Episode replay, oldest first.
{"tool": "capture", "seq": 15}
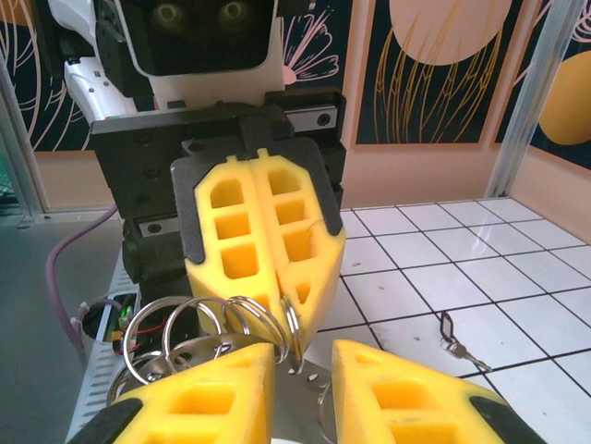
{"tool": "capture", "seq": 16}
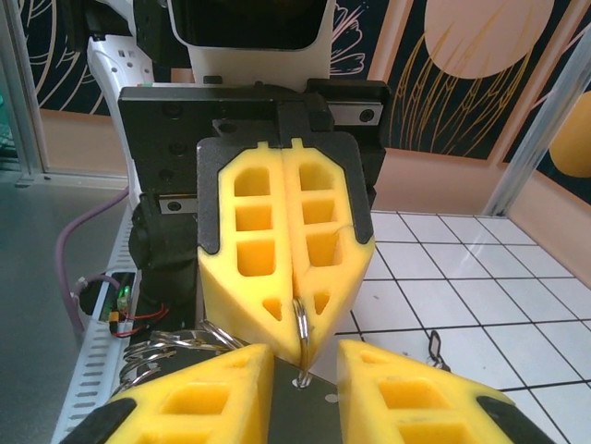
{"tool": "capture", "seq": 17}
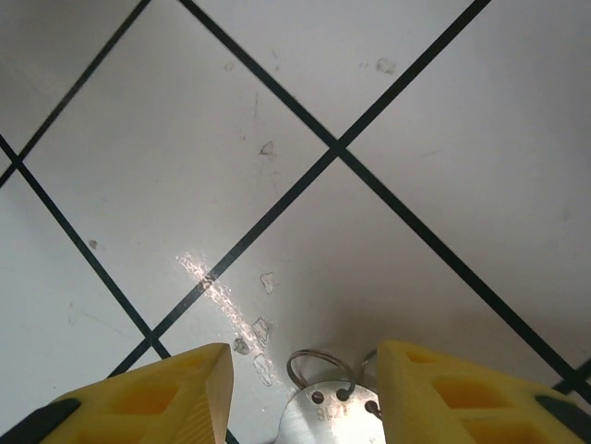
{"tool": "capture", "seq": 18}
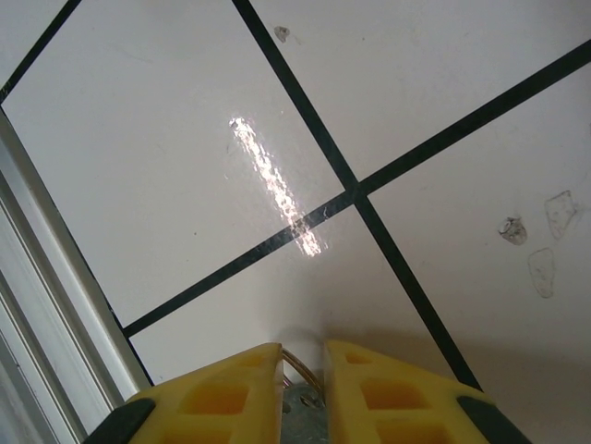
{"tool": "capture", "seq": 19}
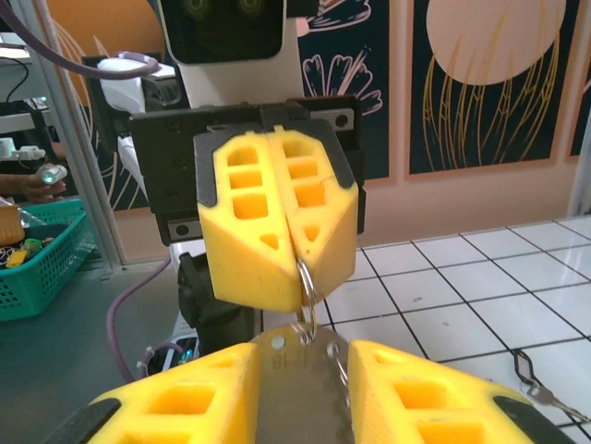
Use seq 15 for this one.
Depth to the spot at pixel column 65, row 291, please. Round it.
about 0.49 m
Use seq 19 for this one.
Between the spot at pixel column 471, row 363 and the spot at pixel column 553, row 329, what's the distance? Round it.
about 0.13 m
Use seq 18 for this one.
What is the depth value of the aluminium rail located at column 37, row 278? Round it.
about 0.14 m
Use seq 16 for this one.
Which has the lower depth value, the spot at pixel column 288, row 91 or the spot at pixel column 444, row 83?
the spot at pixel column 288, row 91
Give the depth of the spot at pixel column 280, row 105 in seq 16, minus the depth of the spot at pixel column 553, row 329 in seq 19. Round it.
-0.34 m
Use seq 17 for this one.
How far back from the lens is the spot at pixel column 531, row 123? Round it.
about 0.11 m
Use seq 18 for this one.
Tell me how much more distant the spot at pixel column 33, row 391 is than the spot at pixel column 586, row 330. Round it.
about 0.08 m
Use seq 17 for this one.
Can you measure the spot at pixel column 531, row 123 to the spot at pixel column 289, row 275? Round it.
about 0.09 m
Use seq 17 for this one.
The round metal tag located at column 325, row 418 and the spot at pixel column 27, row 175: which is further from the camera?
the spot at pixel column 27, row 175
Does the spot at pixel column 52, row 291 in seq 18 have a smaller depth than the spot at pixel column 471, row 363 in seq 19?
yes
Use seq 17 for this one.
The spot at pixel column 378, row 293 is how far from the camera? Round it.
about 0.12 m
